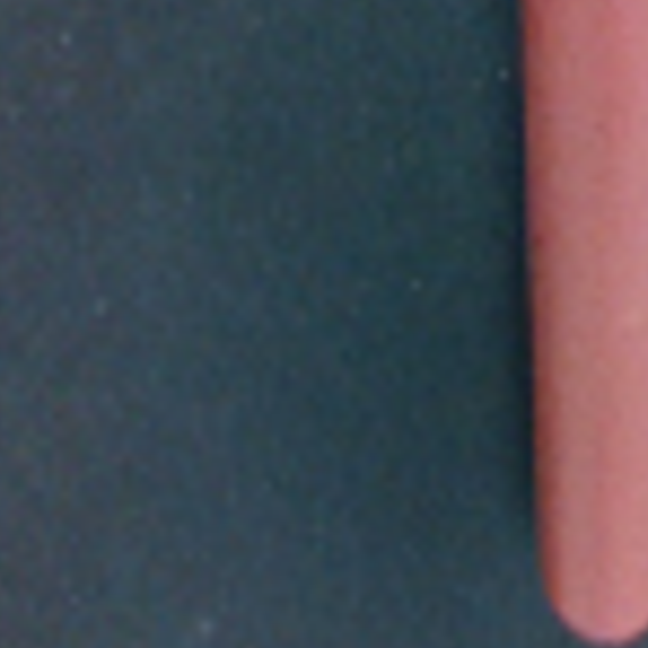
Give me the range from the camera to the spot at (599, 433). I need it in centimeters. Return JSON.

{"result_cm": 13.2}

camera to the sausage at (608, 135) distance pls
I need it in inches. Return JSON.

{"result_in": 4.5}

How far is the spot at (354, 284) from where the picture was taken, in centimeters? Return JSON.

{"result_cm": 14.2}

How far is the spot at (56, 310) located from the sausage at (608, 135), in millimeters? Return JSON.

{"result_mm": 75}

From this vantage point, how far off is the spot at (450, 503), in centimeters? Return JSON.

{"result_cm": 15.6}

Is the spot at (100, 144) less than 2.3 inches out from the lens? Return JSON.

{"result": false}

